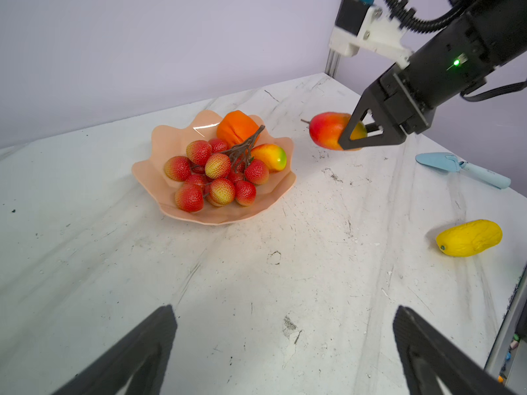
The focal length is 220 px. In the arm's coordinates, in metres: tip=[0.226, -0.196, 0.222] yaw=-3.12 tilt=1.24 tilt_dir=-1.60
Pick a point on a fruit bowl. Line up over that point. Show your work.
Fruit bowl: at (170, 139)
Going straight down, the gripper lands at: (260, 386)
Offset right in the image ~ -0.181 m
Offset up in the image ~ 0.311 m
Image right, in the arm's axes = (cos(yaw), sin(yaw)) = (cos(-3.12), sin(-3.12)) = (-1.000, -0.022)
Image up, in the arm's axes = (-sin(yaw), cos(yaw)) = (0.022, -1.000)
Move = offset right * image right + offset up * image up = -0.181 * (-1.000, -0.022) + 0.311 * (0.022, -1.000) = (0.188, -0.307) m
Target = tip + move = (0.226, -0.196) + (0.188, -0.307) = (0.414, -0.503) m
Length of the move = sqrt(0.188**2 + (-0.307)**2) = 0.360 m
Lined up already (within 0.02 m)? 0.360 >= 0.02, so no
